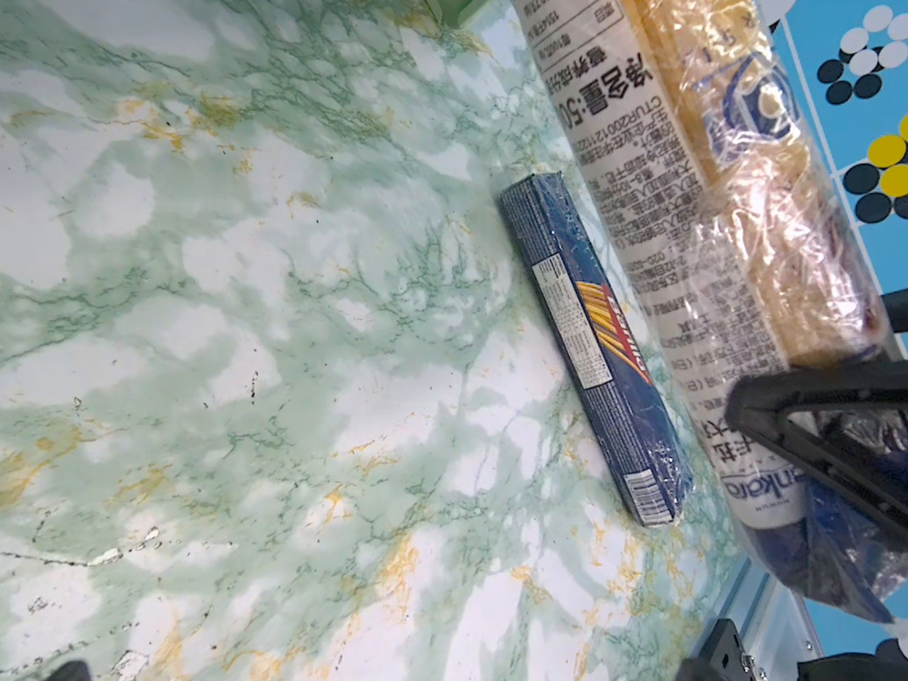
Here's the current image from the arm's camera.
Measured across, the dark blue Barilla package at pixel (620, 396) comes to 2.0 inches.
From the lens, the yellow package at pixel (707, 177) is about 6.5 inches away.
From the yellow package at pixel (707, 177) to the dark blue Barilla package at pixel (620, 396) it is 11.6 inches.
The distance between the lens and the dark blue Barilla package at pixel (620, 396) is 17.2 inches.
